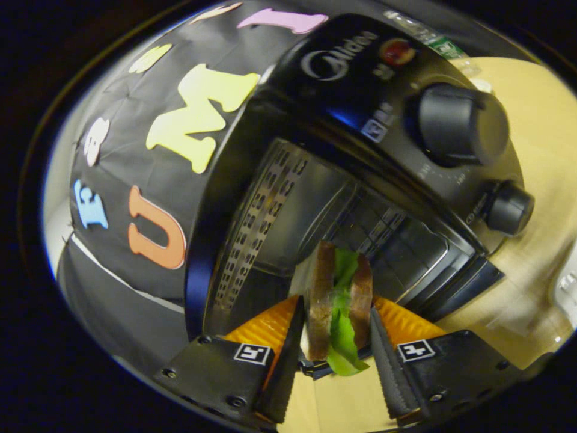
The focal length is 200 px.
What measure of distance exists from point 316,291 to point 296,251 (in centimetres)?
37.4

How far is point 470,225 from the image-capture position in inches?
2.56

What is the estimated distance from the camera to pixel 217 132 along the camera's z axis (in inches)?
17.59

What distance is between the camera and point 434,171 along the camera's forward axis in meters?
0.052

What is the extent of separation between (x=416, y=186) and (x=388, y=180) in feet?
0.038

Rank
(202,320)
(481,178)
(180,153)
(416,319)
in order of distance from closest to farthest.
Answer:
(481,178) → (416,319) → (202,320) → (180,153)

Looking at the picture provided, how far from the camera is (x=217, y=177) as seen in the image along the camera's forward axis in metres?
0.062

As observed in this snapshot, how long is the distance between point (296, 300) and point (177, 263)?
0.681 meters

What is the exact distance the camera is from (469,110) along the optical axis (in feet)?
0.080

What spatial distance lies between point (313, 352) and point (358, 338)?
29 millimetres

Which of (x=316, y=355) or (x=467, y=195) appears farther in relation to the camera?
(x=316, y=355)

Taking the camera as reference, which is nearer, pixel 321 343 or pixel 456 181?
pixel 456 181

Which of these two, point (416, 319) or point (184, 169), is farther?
point (184, 169)

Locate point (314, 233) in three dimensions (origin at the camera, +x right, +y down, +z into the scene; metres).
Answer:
(0.063, 0.047, 0.462)

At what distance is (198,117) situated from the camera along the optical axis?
16.75 inches

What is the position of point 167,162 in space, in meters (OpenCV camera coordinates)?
(-0.369, -0.179, 0.470)

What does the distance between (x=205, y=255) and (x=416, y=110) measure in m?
0.103

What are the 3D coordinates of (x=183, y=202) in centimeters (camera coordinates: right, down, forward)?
(-32.7, -4.9, 52.7)

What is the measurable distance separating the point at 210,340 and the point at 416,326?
99 mm

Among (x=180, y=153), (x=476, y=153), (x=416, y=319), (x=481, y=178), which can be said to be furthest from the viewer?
(x=180, y=153)

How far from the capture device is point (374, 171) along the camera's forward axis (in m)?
0.058

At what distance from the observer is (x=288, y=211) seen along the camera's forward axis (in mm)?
467

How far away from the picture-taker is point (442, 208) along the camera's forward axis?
0.062 m
